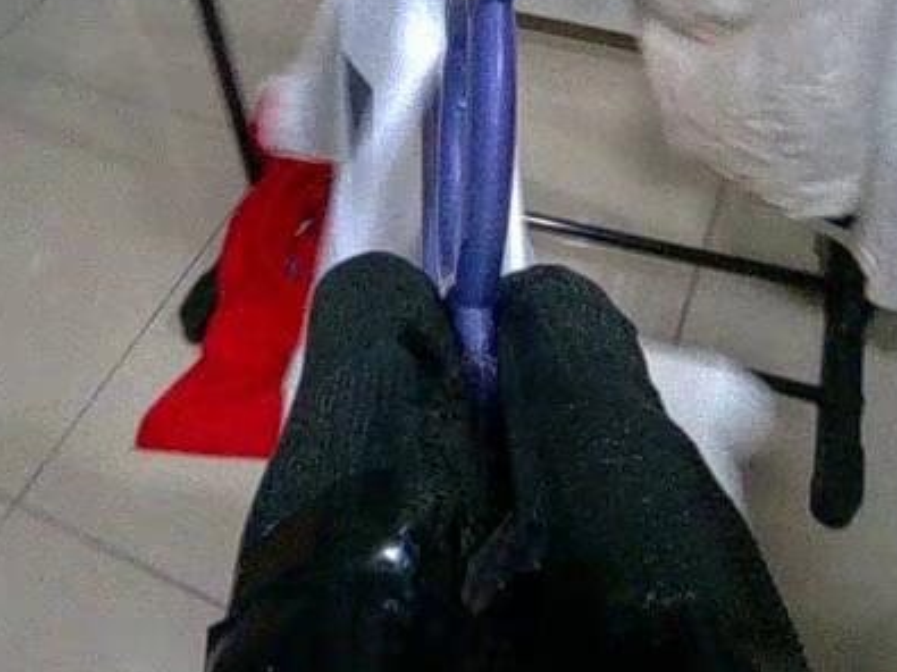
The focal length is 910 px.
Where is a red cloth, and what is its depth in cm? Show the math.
Location: (223, 409)
Opposite edges: (204, 453), (271, 156)
Span in pixels = √((271 - 204)² + (453 - 156)²) = 304 px
True span ≈ 31.6 cm
Distance from the camera = focal length × true span / span in pixels = 910 × 31.6 / 304 = 94.6 cm
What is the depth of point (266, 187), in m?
0.969
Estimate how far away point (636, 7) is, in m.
0.667
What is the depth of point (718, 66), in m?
0.608
